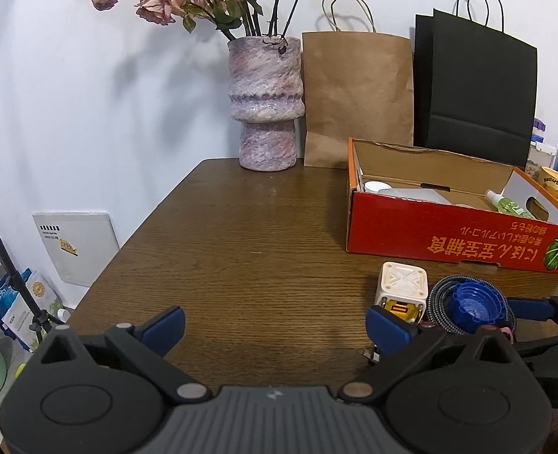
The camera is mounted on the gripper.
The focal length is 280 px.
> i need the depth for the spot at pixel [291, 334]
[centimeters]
Estimated at 21 centimeters.
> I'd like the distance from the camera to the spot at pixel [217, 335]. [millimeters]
It's about 206 millimeters away.
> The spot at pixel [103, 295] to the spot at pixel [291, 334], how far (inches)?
Best guess: 7 inches.
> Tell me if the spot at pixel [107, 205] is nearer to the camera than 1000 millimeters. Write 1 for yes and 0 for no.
1
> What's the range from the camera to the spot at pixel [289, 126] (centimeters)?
49 centimeters from the camera.
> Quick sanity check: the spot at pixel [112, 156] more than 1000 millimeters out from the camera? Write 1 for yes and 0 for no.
0
